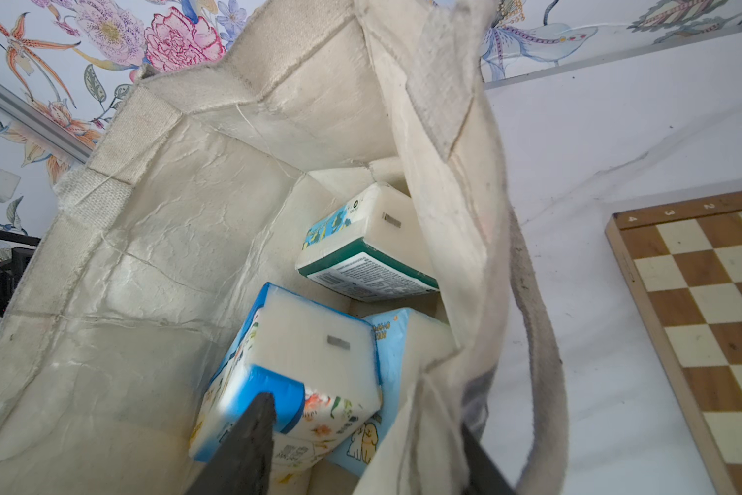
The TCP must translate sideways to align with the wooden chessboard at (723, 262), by 282 mm right.
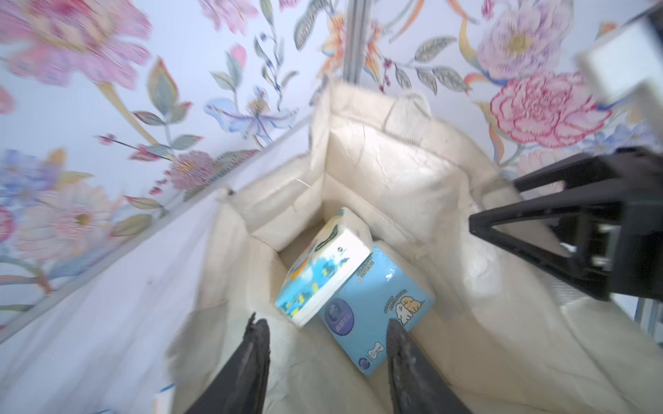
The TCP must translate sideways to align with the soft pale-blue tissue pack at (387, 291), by 74 mm right.
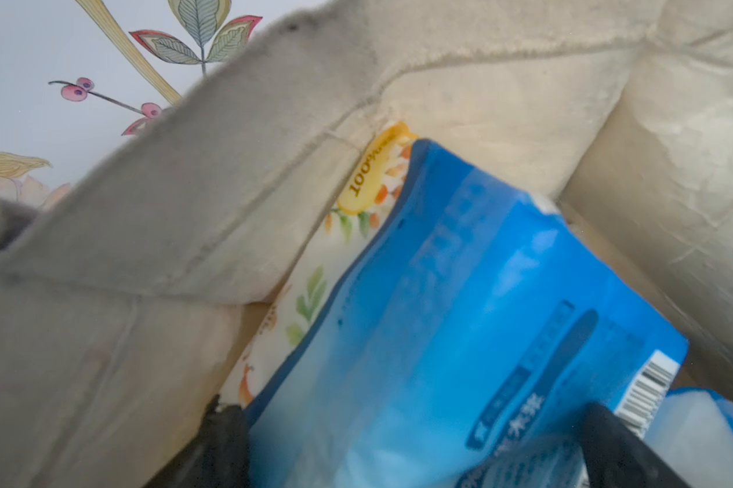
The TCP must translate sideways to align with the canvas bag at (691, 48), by 68 mm right.
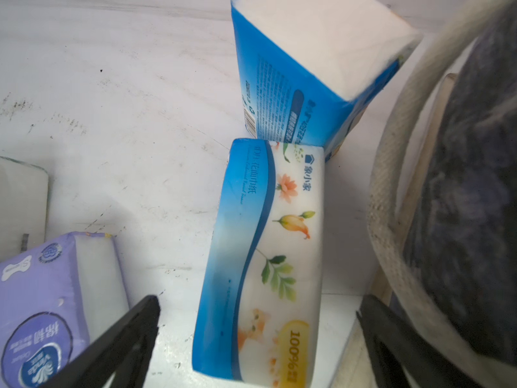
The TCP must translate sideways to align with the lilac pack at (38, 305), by 155 mm left.
